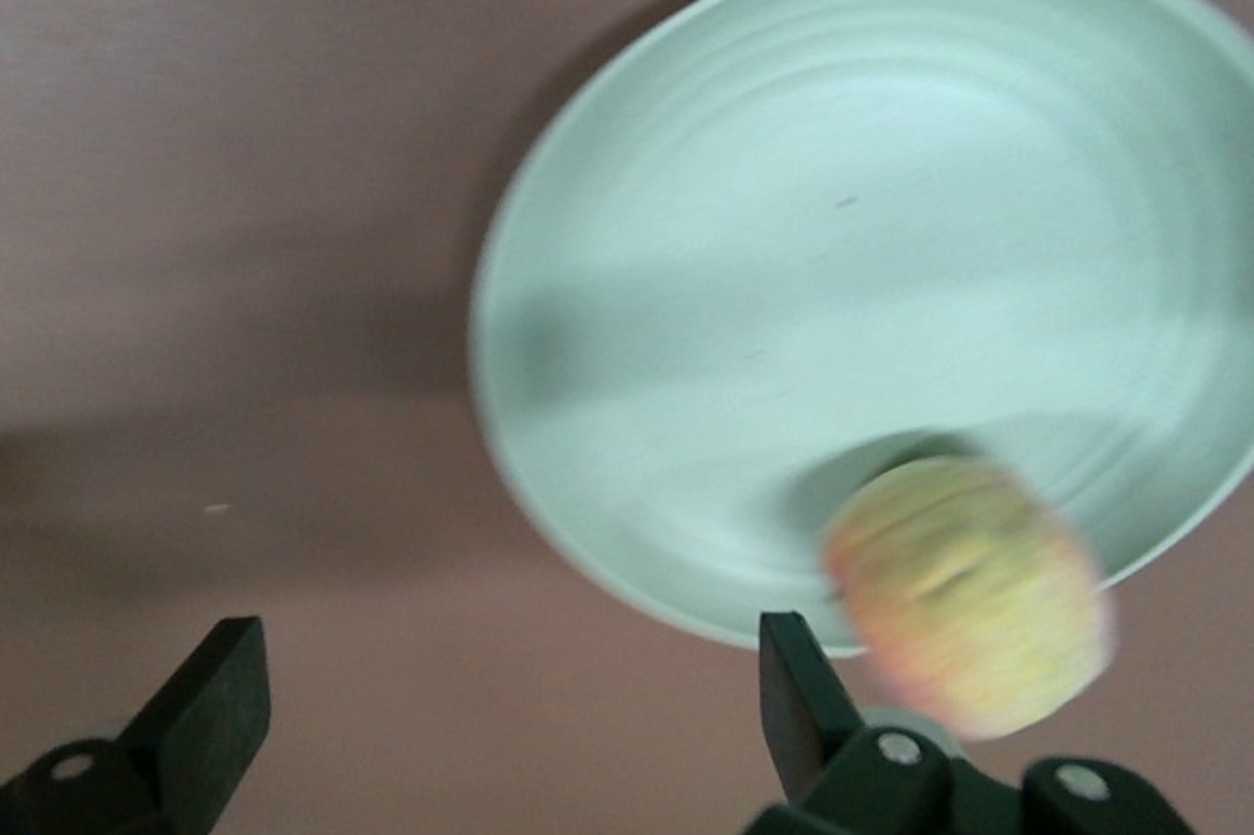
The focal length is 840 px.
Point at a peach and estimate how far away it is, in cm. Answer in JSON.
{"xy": [968, 592], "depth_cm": 22.7}
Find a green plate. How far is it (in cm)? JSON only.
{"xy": [780, 257], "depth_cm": 24.4}
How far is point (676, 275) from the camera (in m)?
0.25
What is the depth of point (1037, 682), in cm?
22.3
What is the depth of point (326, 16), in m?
0.23
